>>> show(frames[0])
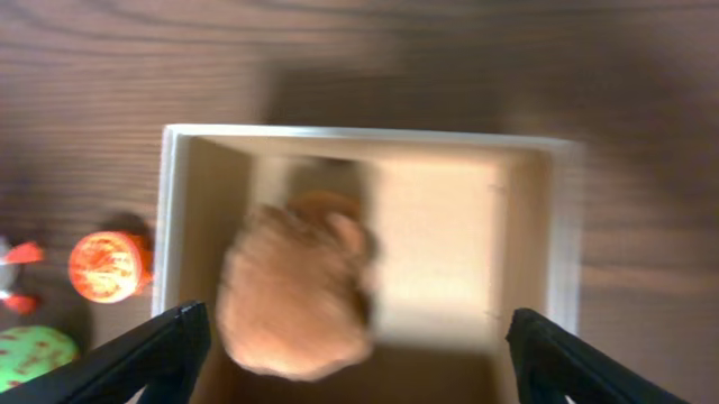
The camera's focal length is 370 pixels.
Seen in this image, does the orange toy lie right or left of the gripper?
left
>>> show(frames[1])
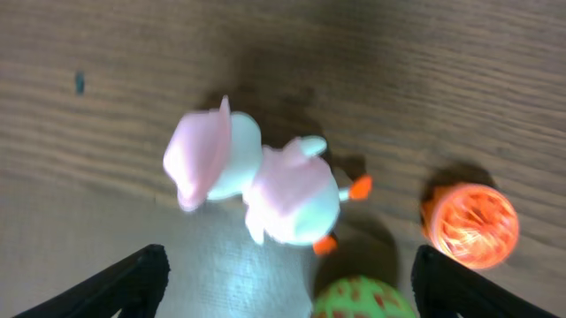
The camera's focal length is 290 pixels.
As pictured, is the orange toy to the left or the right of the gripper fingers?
right
